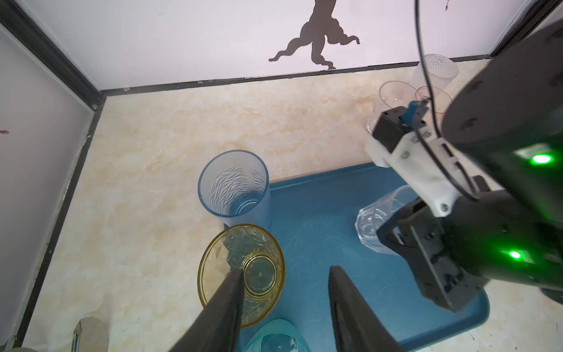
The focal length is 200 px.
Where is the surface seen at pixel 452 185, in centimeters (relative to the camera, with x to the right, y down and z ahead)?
(13.5, 1.4, 15.9)

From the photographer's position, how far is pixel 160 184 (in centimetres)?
38.0

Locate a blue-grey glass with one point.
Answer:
(232,182)

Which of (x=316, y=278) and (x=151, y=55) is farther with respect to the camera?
(x=151, y=55)

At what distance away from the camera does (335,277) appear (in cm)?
8.4

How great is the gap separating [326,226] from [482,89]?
28.5 centimetres

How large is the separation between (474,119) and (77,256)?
505 millimetres

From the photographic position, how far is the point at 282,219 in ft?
1.148

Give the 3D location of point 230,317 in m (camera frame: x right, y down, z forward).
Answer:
(-0.021, 0.053, 0.074)

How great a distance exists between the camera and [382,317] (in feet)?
0.949

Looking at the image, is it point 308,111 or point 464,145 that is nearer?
point 464,145

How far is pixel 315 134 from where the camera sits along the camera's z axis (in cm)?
44.7

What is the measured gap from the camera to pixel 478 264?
0.442 feet

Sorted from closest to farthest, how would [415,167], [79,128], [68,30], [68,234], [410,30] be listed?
[415,167] → [68,234] → [68,30] → [79,128] → [410,30]

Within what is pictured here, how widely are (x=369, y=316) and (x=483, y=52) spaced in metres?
0.936

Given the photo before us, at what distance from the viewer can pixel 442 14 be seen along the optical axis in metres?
0.527

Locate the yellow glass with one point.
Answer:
[259,253]

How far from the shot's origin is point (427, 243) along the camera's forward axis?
147mm

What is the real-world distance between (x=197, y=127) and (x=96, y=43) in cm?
27.1
